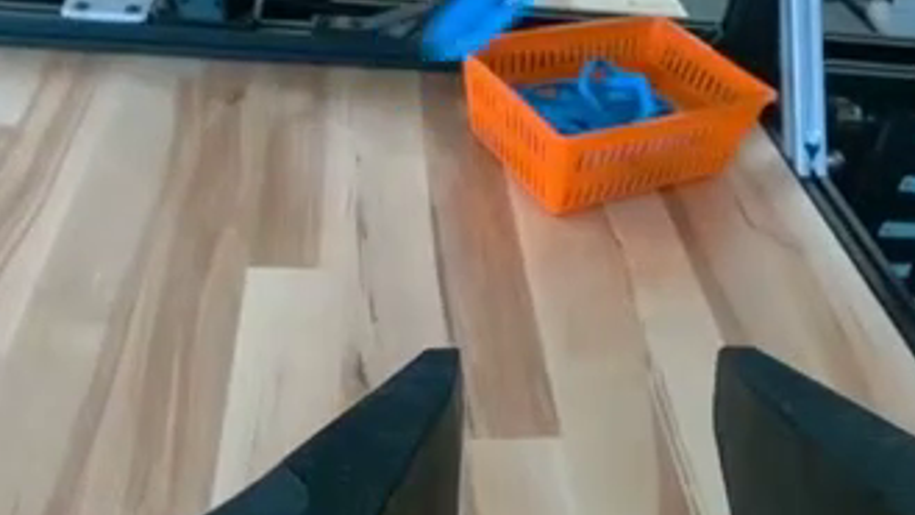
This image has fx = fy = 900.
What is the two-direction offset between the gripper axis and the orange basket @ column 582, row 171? 2.2 cm to the right / 7.2 cm down
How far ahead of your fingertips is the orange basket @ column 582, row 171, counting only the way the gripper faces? 35.2 cm
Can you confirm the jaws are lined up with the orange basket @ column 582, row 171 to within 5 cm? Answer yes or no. no
